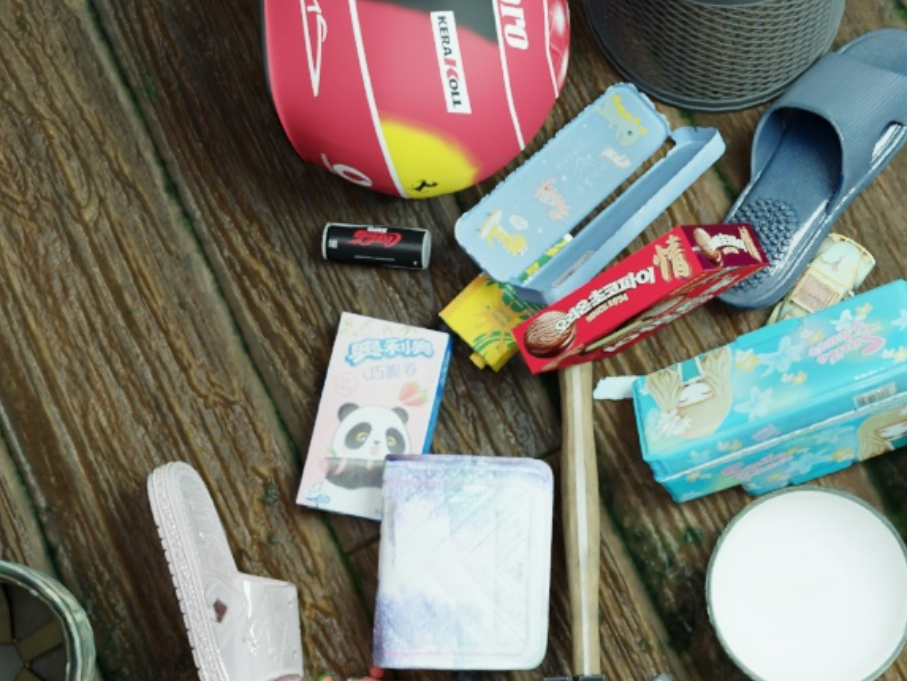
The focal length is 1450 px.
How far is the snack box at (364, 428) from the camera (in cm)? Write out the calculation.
Opposite edges: (397, 322), (349, 515)
True span: about 15.5 cm
Apparent span = sqrt((397 - 349)^2 + (515 - 322)^2) = 199 px
Depth = focal length * true span / apparent span = 1450 * 15.5 / 199 = 112.9 cm
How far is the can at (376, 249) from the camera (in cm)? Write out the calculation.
Opposite edges: (321, 241), (431, 249)
True span: about 8.8 cm
Apparent span = sqrt((431 - 321)^2 + (249 - 241)^2) = 110 px
Depth = focal length * true span / apparent span = 1450 * 8.8 / 110 = 116.0 cm
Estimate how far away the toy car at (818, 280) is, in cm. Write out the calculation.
Opposite edges: (842, 234), (774, 324)
True span: about 8.8 cm
Apparent span = sqrt((842 - 774)^2 + (324 - 234)^2) = 113 px
Depth = focal length * true span / apparent span = 1450 * 8.8 / 113 = 112.9 cm
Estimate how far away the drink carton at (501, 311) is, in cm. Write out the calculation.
Opposite edges: (572, 237), (466, 344)
True span: about 11.8 cm
Apparent span = sqrt((572 - 466)^2 + (344 - 237)^2) = 151 px
Depth = focal length * true span / apparent span = 1450 * 11.8 / 151 = 113.3 cm
